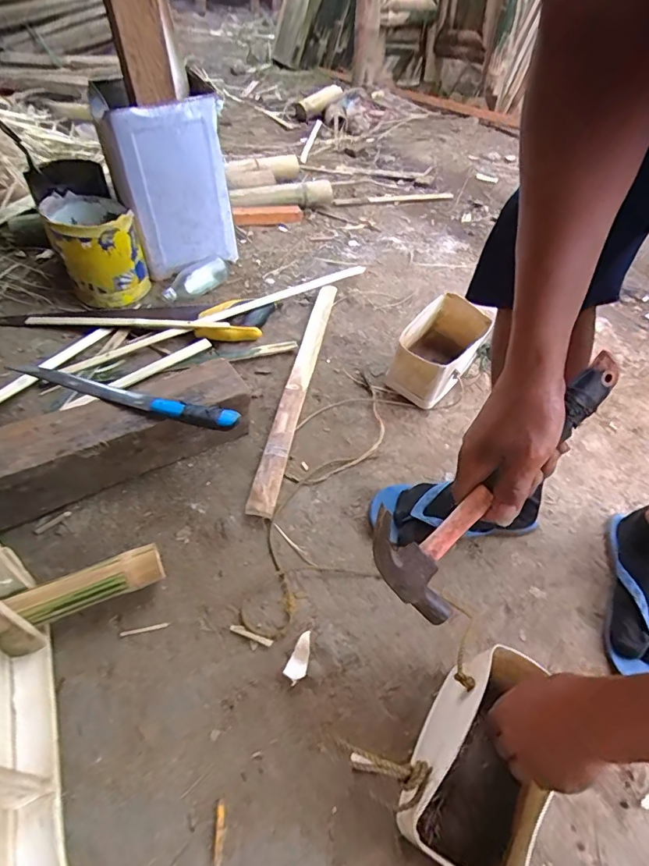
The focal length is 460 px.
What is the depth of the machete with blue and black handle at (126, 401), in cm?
68.4
